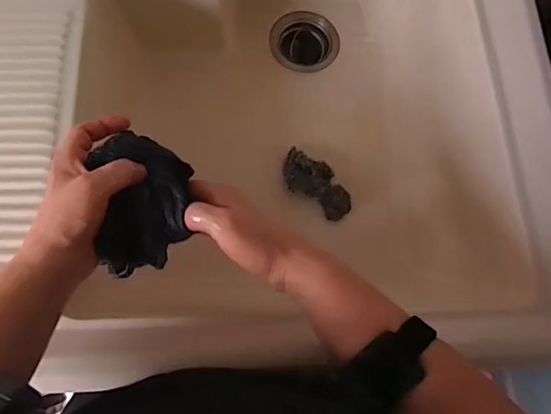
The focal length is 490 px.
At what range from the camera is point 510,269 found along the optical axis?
1.681 feet

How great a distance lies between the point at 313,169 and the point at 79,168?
0.373 m

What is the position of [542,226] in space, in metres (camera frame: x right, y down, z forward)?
(0.249, 0.015, 0.484)

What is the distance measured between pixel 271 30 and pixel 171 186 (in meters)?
0.452

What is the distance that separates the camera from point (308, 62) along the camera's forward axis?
0.771 m

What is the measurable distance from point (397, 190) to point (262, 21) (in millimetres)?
329

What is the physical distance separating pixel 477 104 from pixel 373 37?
0.824 ft

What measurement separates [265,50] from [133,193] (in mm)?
430

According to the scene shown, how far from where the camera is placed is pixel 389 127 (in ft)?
2.316

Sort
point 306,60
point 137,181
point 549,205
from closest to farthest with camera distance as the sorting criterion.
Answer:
point 137,181 → point 549,205 → point 306,60

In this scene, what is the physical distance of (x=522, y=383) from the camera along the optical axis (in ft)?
4.083

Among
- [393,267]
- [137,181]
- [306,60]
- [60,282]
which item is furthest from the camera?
[306,60]

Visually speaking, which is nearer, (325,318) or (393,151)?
(325,318)

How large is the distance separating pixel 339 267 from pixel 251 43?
1.548 ft

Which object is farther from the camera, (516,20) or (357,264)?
(357,264)

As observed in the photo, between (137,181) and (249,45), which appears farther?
(249,45)

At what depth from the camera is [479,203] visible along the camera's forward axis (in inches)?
21.83

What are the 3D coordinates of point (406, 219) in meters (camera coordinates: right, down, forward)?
(0.172, 0.012, 0.670)

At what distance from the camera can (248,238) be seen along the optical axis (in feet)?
1.208

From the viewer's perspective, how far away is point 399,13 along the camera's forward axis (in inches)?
26.16

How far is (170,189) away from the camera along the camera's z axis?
38.5 centimetres

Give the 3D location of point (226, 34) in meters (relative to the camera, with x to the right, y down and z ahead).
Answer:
(-0.076, -0.265, 0.719)

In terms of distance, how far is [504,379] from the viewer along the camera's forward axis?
126.6 cm
